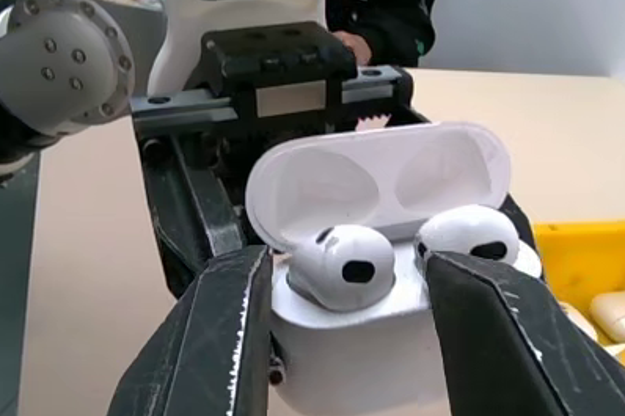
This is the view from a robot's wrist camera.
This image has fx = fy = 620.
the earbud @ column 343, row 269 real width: 2 cm
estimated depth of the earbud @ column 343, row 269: 11 cm
